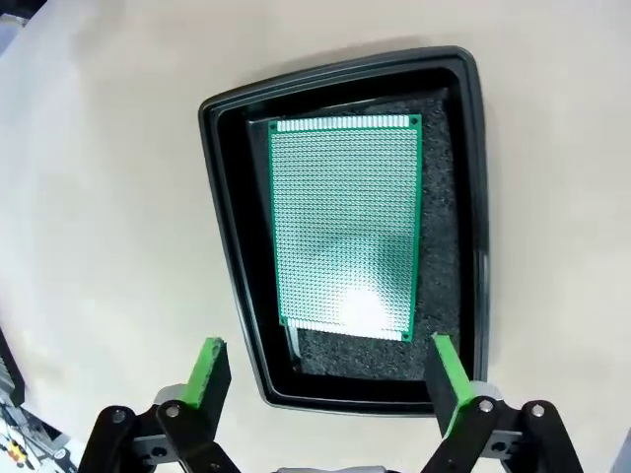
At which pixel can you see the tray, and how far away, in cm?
(228, 247), 19.3 centimeters

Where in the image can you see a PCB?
(345, 222)

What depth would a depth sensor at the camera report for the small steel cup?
Small steel cup not found

